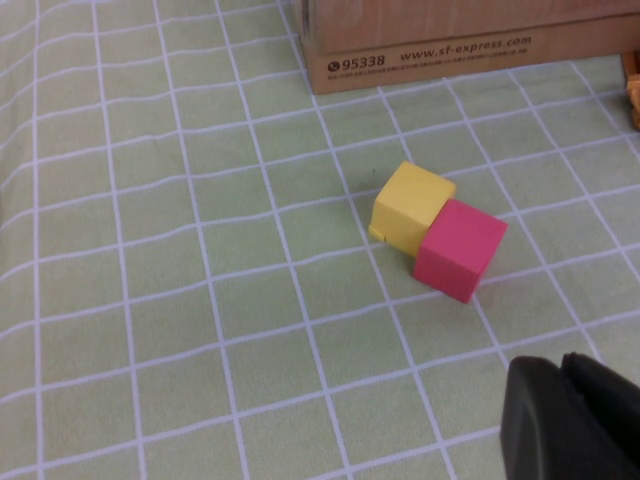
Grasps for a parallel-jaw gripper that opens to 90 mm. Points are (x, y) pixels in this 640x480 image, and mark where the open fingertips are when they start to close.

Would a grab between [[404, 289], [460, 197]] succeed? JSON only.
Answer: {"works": true}

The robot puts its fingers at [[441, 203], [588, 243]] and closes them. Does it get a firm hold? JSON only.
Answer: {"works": false, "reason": "finger_hits_object"}

